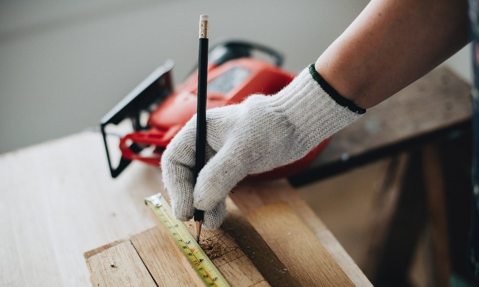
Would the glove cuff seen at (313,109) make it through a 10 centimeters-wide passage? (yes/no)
yes
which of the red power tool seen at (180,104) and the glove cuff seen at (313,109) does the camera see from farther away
the red power tool
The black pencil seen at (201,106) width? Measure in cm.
approx. 0.6 centimeters
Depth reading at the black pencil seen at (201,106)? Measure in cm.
approx. 42.8 centimeters
